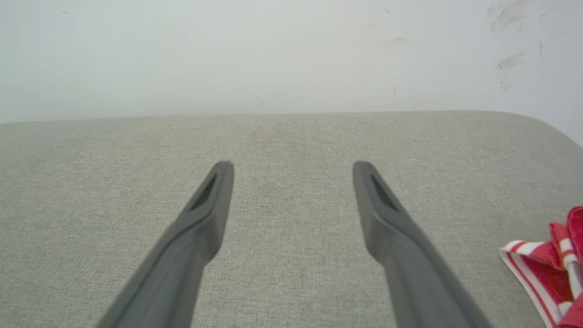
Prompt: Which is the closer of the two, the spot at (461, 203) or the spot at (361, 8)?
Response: the spot at (461, 203)

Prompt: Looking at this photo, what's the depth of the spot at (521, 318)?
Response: 200 millimeters

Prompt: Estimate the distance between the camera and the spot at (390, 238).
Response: 79 millimeters

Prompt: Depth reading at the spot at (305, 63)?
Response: 587 millimeters

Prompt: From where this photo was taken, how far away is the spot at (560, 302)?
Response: 195 millimeters

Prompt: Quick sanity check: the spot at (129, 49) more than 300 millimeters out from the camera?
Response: yes

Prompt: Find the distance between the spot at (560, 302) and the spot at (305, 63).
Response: 511 millimeters

